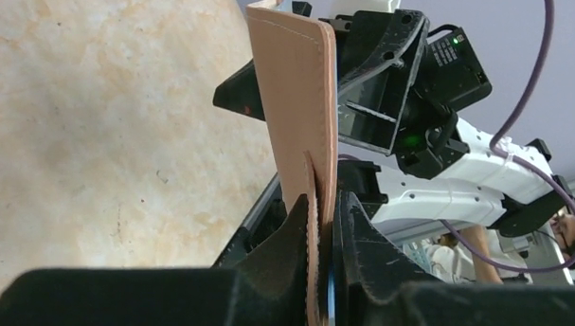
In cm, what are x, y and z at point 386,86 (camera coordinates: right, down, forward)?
(6.9, -5.3, 27.9)

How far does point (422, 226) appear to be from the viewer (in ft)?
2.840

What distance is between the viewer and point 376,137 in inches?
11.01

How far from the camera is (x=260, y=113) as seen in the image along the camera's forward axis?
294mm

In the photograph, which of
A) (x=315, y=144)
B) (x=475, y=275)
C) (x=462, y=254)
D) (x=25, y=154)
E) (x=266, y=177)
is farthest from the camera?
(x=462, y=254)

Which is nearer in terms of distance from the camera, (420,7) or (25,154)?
(25,154)

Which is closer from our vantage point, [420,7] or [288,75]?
[288,75]

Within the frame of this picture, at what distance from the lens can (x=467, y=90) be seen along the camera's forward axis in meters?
0.344

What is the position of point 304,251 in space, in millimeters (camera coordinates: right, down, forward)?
(4, 21, 97)

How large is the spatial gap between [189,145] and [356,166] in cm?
20.5

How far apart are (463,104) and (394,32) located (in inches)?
5.54

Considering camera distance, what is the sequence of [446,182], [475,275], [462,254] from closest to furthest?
[446,182]
[475,275]
[462,254]

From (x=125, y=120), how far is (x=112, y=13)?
117mm

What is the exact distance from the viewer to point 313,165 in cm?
12.4

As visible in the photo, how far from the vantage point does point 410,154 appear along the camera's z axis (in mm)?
402

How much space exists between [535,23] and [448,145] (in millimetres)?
422

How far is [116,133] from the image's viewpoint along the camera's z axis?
14.81 inches

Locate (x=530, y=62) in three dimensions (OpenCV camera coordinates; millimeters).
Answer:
(436, -181, 685)

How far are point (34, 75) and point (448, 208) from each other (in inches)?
18.74

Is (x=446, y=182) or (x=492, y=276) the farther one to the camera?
(x=492, y=276)

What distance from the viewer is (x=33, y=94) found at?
31.6cm

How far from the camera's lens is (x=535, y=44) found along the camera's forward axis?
26.35 inches

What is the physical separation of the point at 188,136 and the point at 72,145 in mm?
150
